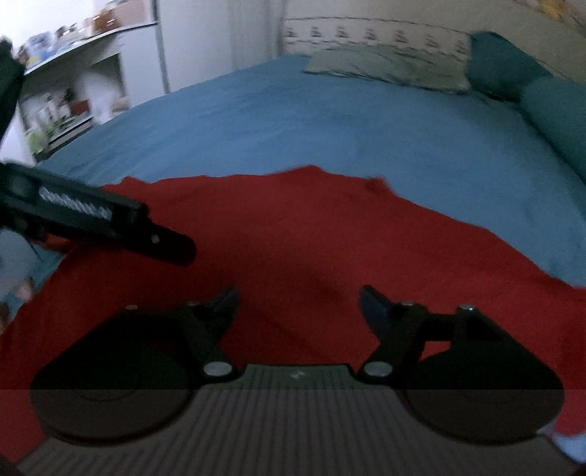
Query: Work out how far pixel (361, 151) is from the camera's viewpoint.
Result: Around 0.322 m.
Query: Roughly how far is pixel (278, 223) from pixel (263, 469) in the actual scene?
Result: Around 0.185 m.
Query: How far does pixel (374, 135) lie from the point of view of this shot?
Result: Around 0.368 m.
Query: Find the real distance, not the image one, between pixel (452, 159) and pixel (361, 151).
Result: Around 0.125 m.
